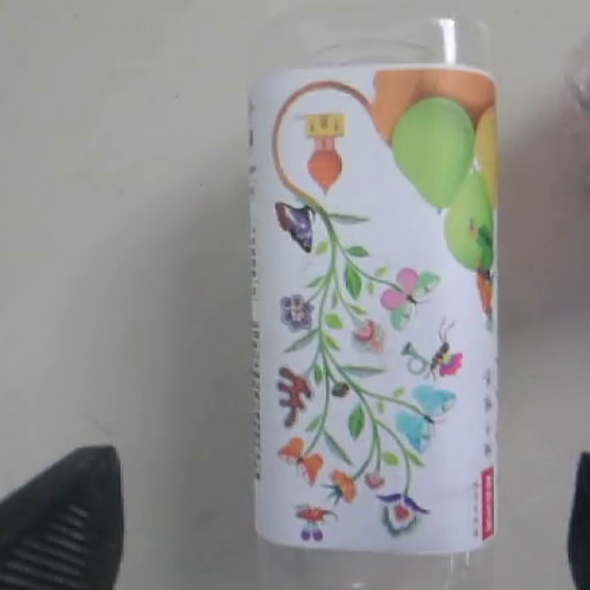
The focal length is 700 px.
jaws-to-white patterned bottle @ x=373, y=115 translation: 0.4 cm to the right; 5.8 cm up; 6.2 cm forward.
